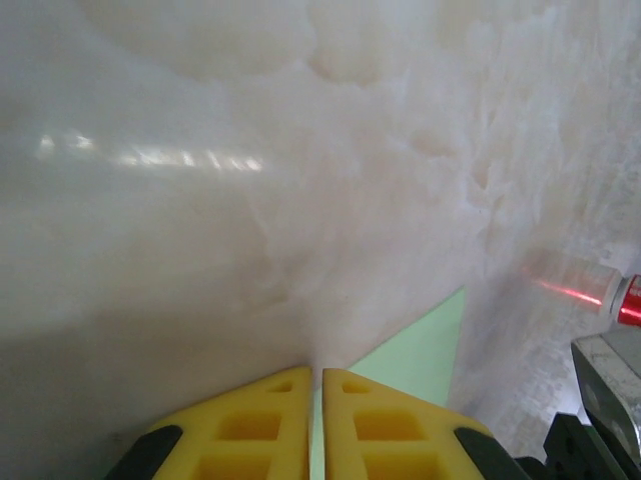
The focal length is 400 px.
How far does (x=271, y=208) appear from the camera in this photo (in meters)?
0.07

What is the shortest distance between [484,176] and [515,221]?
44 millimetres

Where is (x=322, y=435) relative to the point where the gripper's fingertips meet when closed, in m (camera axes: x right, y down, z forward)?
(0.001, 0.017, 0.011)

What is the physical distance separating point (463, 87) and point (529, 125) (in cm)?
5.5

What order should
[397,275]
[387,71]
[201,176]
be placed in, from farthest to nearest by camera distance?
[397,275] → [387,71] → [201,176]

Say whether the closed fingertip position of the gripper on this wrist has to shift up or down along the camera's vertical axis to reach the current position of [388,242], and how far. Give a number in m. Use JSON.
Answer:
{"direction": "up", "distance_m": 0.034}

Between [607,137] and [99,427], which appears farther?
[607,137]

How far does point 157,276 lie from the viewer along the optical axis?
0.199 feet

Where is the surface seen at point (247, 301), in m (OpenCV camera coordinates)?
(-0.012, 0.011, 0.075)

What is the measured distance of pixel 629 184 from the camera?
32.2cm

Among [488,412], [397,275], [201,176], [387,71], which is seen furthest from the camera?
[488,412]

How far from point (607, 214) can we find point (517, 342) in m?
0.15

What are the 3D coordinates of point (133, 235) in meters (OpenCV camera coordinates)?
(-0.026, -0.001, 0.056)

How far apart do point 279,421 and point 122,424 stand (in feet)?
0.09

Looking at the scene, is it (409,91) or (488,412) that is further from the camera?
(488,412)

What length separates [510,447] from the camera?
295 millimetres

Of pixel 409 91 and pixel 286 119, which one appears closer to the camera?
pixel 286 119

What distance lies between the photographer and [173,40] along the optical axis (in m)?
0.05

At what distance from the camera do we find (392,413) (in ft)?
0.23

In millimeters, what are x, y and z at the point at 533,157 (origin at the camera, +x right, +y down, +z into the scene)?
(87, -34, 154)

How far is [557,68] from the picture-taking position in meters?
0.14

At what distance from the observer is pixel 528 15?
117 millimetres

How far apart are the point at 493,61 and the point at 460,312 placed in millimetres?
86

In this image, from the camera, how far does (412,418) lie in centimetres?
6.9

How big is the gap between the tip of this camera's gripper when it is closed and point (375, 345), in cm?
2.5

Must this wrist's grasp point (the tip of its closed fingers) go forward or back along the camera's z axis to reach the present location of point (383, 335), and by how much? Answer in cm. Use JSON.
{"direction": "forward", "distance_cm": 1.9}
